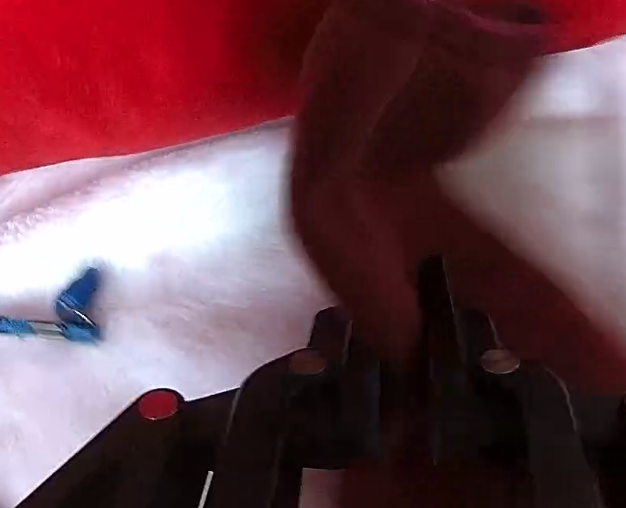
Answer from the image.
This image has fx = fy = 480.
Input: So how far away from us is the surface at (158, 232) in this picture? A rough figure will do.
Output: 16 centimeters
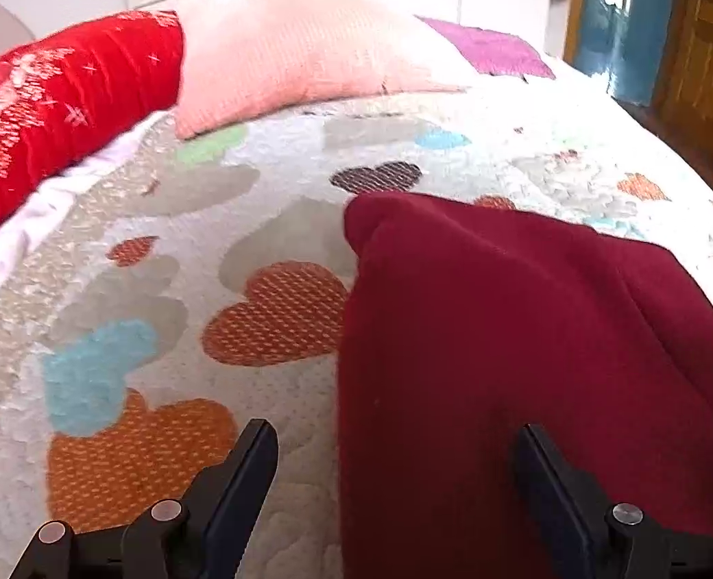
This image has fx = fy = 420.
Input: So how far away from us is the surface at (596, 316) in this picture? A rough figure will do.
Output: 15 centimeters
